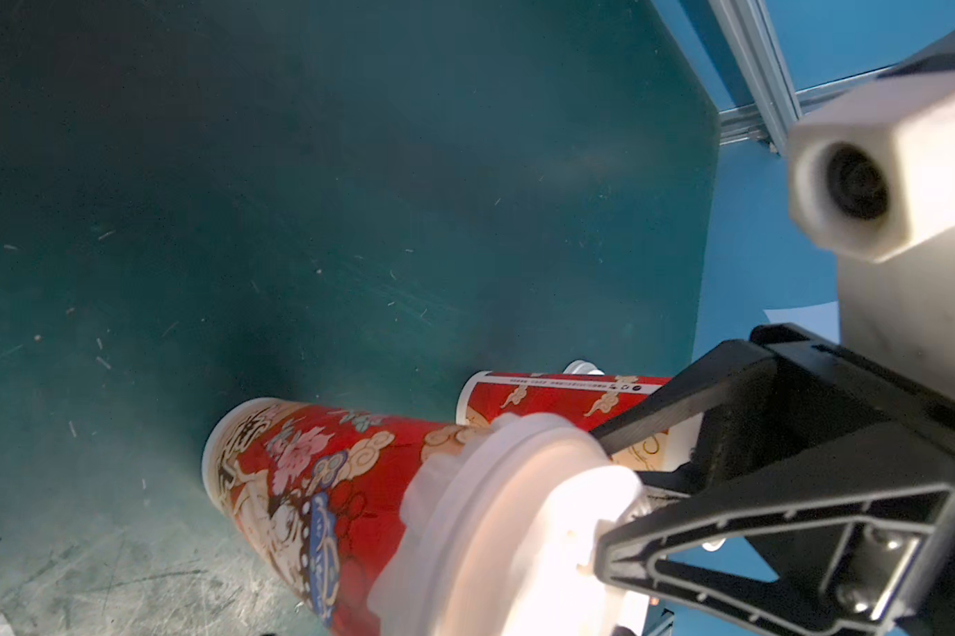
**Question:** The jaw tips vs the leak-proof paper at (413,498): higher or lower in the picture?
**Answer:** Lower.

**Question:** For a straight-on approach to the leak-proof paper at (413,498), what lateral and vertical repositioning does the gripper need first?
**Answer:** Left by 0.8 cm and up by 1.1 cm.

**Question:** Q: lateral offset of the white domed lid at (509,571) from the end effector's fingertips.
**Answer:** Right by 1.3 cm.

